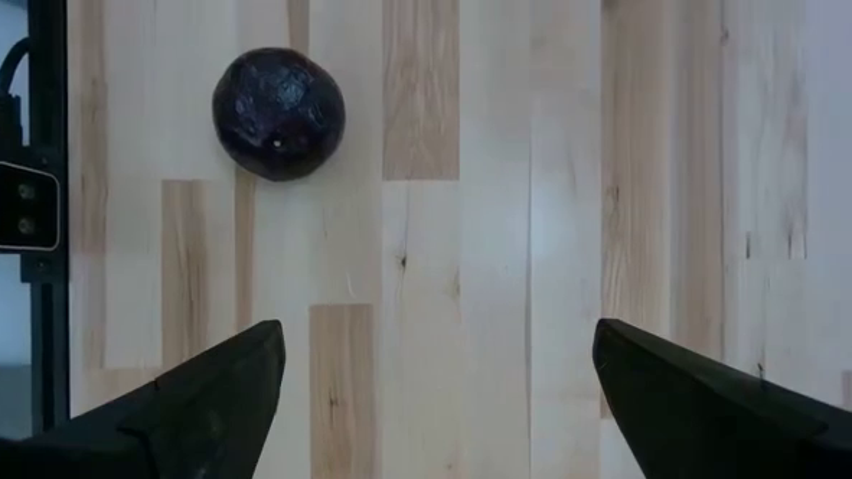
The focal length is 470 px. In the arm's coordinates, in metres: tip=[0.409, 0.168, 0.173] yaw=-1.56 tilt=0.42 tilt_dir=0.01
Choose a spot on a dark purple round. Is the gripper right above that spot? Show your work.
Dark purple round: at (277, 106)
Going straight down, the gripper lands at: (414, 309)
Offset right in the image: about -0.068 m
Offset up in the image: about 0.100 m
Image right, in the arm's axes = (cos(yaw), sin(yaw)) = (cos(-1.56), sin(-1.56)) = (0.011, -1.000)
Image up, in the arm's axes = (-sin(yaw), cos(yaw)) = (1.000, 0.011)
Move = offset right * image right + offset up * image up = -0.068 * (0.011, -1.000) + 0.100 * (1.000, 0.011) = (0.099, 0.069) m
Target = tip + move = (0.409, 0.168) + (0.099, 0.069) = (0.508, 0.237) m
Length of the move = sqrt(0.099^2 + 0.069^2) = 0.121 m
Lined up (within 0.02 m)? 0.121 >= 0.02, so no
